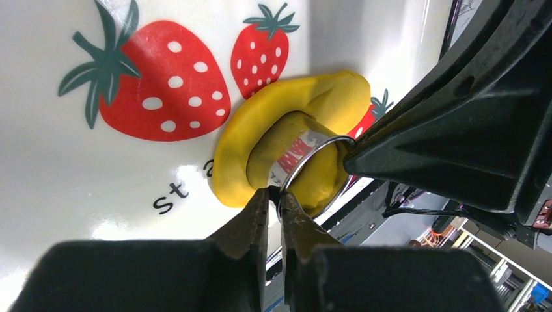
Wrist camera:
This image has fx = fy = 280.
In this image, the depth of the yellow dough near (330, 97) is roughly 16.9 cm.
Straight-line range from the fingertips to the white strawberry-print tray near (131, 75): 8.6 cm.
The yellow dough near (330, 97) lies to the gripper's right.
